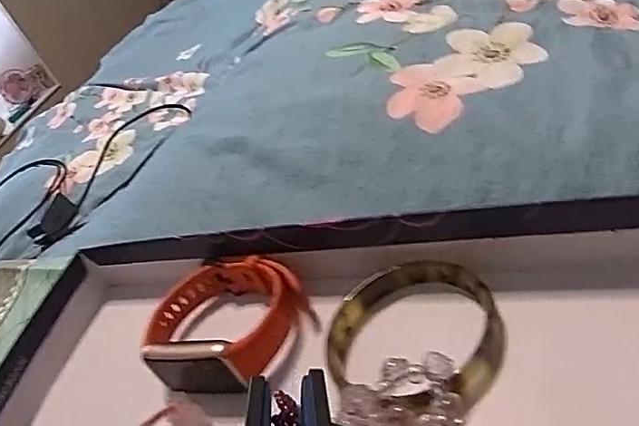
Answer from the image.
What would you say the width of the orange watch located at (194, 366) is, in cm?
6.8
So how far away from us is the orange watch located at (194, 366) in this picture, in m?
0.207
